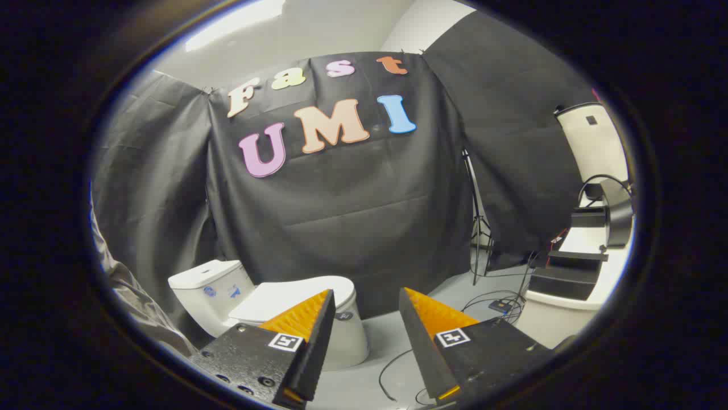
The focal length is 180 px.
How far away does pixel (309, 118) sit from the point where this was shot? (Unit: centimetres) 85.9 centimetres
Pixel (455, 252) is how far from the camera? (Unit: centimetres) 104.4 centimetres
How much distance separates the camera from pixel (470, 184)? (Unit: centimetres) 101.6 centimetres
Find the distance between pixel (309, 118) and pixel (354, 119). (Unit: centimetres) 25.6 centimetres
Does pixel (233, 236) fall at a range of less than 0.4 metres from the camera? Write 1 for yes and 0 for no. 0
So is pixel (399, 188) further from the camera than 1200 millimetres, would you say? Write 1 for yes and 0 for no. 0
